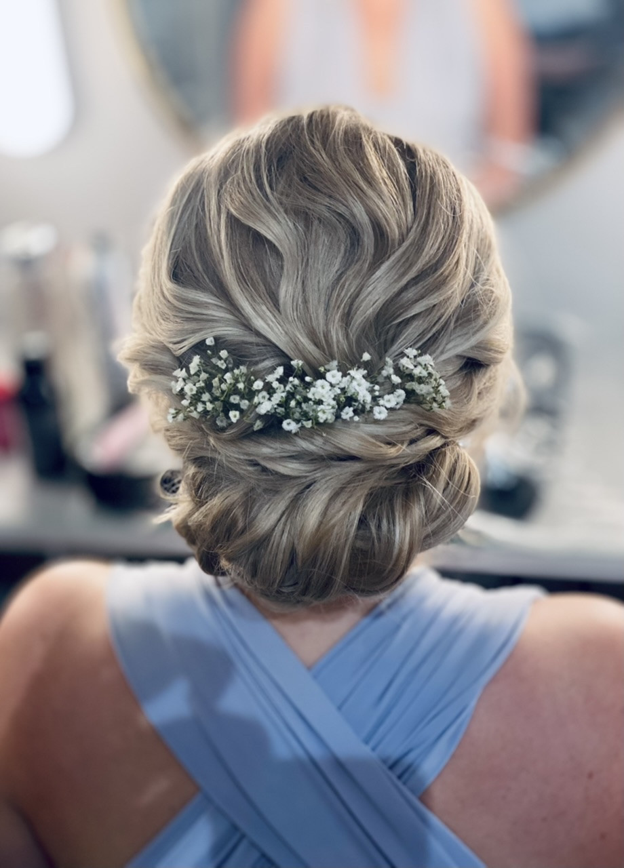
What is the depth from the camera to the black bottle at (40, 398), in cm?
109.0
